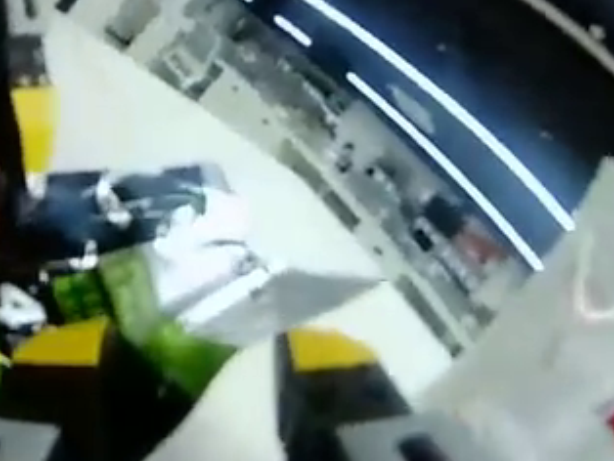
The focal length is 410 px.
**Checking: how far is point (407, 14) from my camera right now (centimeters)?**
387.1 centimeters

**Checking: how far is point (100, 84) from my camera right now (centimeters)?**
32.7 centimeters

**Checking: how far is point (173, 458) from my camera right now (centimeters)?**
12.2 centimeters

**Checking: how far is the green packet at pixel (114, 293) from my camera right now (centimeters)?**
12.4 centimeters

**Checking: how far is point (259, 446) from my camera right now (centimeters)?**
16.6 centimeters

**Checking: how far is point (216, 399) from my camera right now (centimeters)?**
16.6 centimeters

